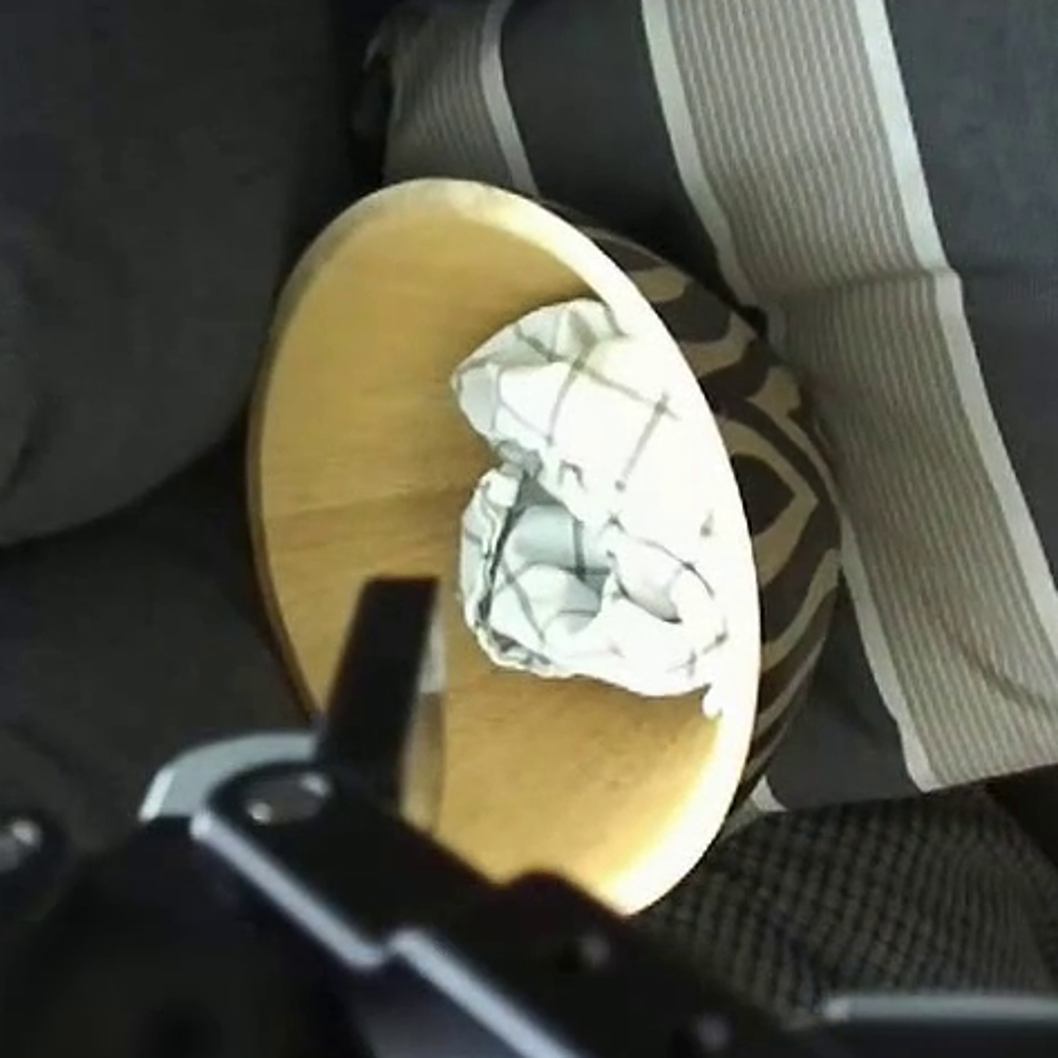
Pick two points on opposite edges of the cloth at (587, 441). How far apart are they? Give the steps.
Actual size: about 16.7 cm
Opposite edges: (578, 300), (604, 682)
Size in pixels = sqrt((604 - 578)^2 + (682 - 300)^2) = 383 px
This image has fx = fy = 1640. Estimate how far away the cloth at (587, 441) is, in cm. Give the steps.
Depth = focal length * actual size / size in pixels = 1640 * 16.7 / 383 = 71.5 cm
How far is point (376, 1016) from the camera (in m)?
0.10
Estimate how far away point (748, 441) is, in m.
0.59
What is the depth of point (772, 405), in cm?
62.4
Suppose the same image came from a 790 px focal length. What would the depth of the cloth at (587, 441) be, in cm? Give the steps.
Depth = focal length * actual size / size in pixels = 790 * 16.7 / 383 = 34.4 cm
